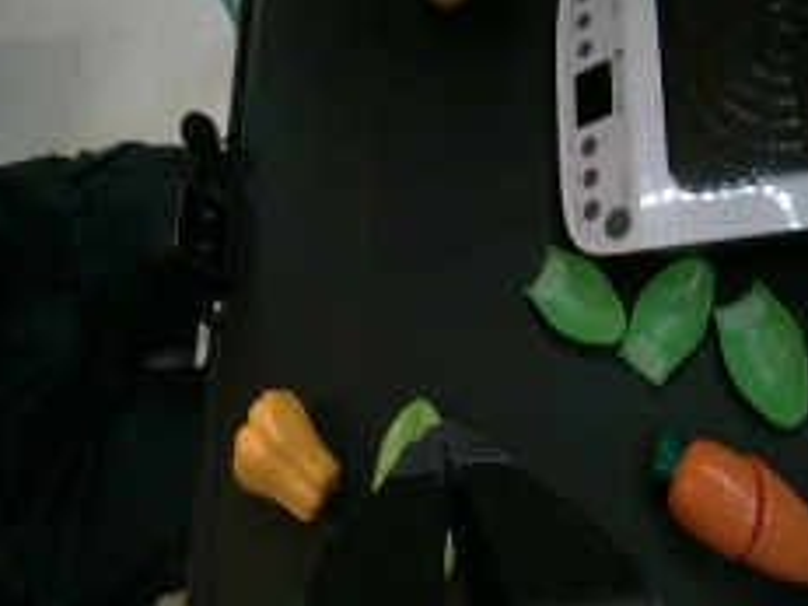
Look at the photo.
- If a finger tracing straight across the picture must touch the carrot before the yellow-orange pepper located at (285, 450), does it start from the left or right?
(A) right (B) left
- (A)
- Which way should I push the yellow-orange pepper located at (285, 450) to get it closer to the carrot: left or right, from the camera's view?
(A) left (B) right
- (B)
